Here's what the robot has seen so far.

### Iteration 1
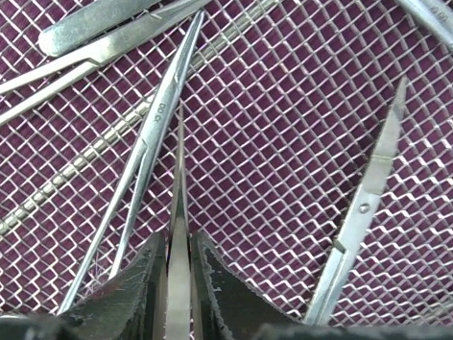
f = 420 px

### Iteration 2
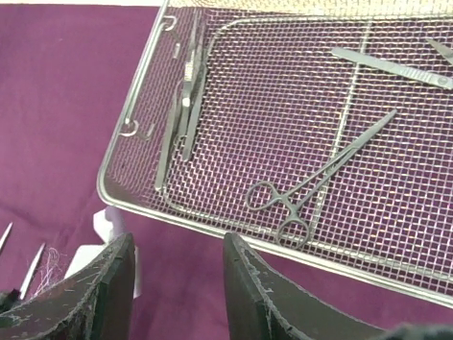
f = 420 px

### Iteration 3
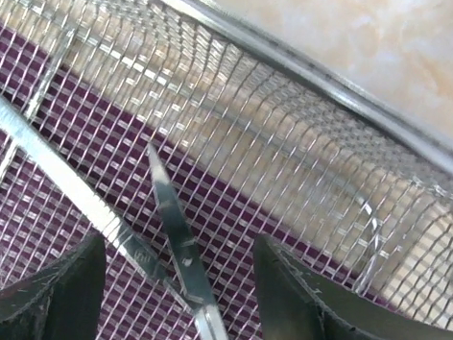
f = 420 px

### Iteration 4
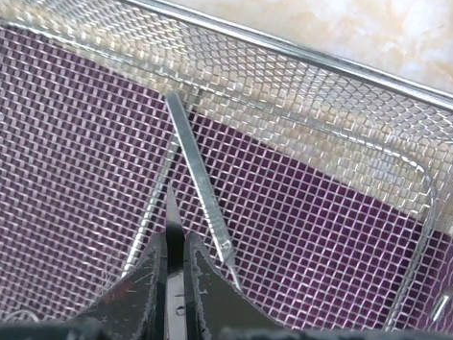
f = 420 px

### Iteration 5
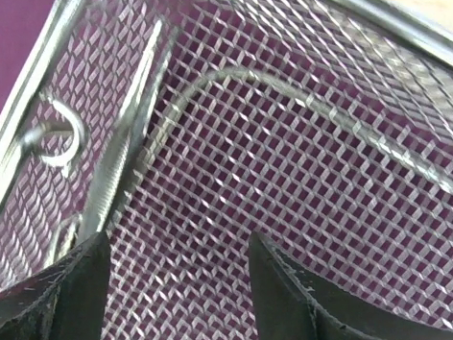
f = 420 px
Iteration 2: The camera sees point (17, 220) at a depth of 19.1 in.
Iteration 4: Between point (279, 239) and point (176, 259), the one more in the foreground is point (176, 259).
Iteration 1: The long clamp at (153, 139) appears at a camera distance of 5.5 in.
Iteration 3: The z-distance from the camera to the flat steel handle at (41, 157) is 6.2 in.
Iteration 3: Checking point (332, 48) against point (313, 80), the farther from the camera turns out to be point (332, 48).
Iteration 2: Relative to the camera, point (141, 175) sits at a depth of 15.9 in.
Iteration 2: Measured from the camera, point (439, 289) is 11.5 in away.
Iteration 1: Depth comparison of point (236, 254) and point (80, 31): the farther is point (236, 254).
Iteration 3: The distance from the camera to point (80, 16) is 6.2 in.
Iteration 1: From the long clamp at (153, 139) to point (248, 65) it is 1.6 in.
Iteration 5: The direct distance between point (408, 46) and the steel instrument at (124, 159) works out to 4.3 in.
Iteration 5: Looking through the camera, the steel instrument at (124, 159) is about 6.5 in away.
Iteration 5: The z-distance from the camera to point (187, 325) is 6.8 in.
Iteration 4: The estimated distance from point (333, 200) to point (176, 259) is 5.7 in.
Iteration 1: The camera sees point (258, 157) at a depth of 6.0 in.
